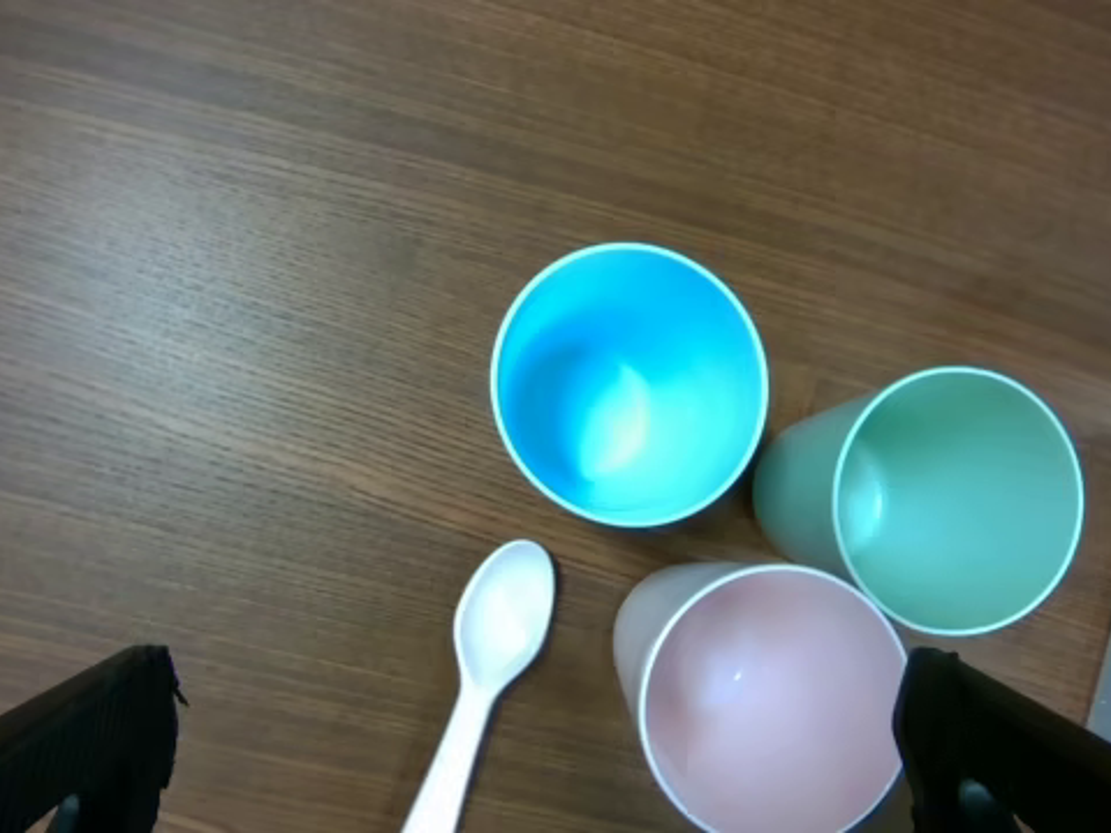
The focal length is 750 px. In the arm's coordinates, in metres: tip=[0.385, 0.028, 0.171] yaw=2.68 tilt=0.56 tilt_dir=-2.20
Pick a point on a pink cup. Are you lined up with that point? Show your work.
Pink cup: pixel (711, 693)
Going straight down, the gripper lands at: (486, 559)
Gap right in the image ≈ 0.079 m
Gap up in the image ≈ -0.044 m
Image right, in the arm's axes = (cos(yaw), sin(yaw)) = (cos(2.68), sin(2.68)) = (-0.895, 0.445)
Image up, in the arm's axes = (-sin(yaw), cos(yaw)) = (-0.445, -0.895)
Move = gap right × image right + gap up × image up = 0.079 × (-0.895, 0.445) + (-0.044) × (-0.445, -0.895) = (-0.051, 0.075) m
Target = tip + move = (0.385, 0.028) + (-0.051, 0.075) = (0.334, 0.103) m
Length of the move = √((-0.051)² + 0.075²) = 0.091 m
Lined up (within 0.02 m)? 0.091 ≥ 0.02, so no
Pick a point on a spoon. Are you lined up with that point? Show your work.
Spoon: pixel (505, 605)
Going straight down, the gripper lands at: (486, 559)
Gap right in the image ≈ 0.008 m
Gap up in the image ≈ -0.015 m
Image right, in the arm's axes = (cos(yaw), sin(yaw)) = (cos(2.68), sin(2.68)) = (-0.895, 0.445)
Image up, in the arm's axes = (-sin(yaw), cos(yaw)) = (-0.445, -0.895)
Move = gap right × image right + gap up × image up = 0.008 × (-0.895, 0.445) + (-0.015) × (-0.445, -0.895) = (0.000, 0.017) m
Target = tip + move = (0.385, 0.028) + (0.000, 0.017) = (0.385, 0.045) m
Length of the move = √(0.000² + 0.017²) = 0.017 m
Lined up (within 0.02 m)? 0.017 < 0.02, so yes
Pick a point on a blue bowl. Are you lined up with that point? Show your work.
Blue bowl: pixel (628, 357)
Going straight down, the gripper lands at: (486, 559)
Gap right in the image ≈ 0.051 m
Gap up in the image ≈ 0.075 m
Image right, in the arm's axes = (cos(yaw), sin(yaw)) = (cos(2.68), sin(2.68)) = (-0.895, 0.445)
Image up, in the arm's axes = (-sin(yaw), cos(yaw)) = (-0.445, -0.895)
Move = gap right × image right + gap up × image up = 0.051 × (-0.895, 0.445) + 0.075 × (-0.445, -0.895) = (-0.079, -0.044) m
Target = tip + move = (0.385, 0.028) + (-0.079, -0.044) = (0.306, -0.016) m
Length of the move = √((-0.079)² + (-0.044)²) = 0.090 m
Lined up (within 0.02 m)? 0.090 ≥ 0.02, so no
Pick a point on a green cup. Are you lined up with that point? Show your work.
Green cup: pixel (917, 484)
Going straight down, the gripper lands at: (486, 559)
Gap right in the image ≈ 0.157 m
Gap up in the image ≈ 0.029 m
Image right, in the arm's axes = (cos(yaw), sin(yaw)) = (cos(2.68), sin(2.68)) = (-0.895, 0.445)
Image up, in the arm's axes = (-sin(yaw), cos(yaw)) = (-0.445, -0.895)
Move = gap right × image right + gap up × image up = 0.157 × (-0.895, 0.445) + 0.029 × (-0.445, -0.895) = (-0.153, 0.044) m
Target = tip + move = (0.385, 0.028) + (-0.153, 0.044) = (0.232, 0.072) m
Length of the move = √((-0.153)² + 0.044²) = 0.159 m
Lined up (within 0.02 m)? 0.159 ≥ 0.02, so no
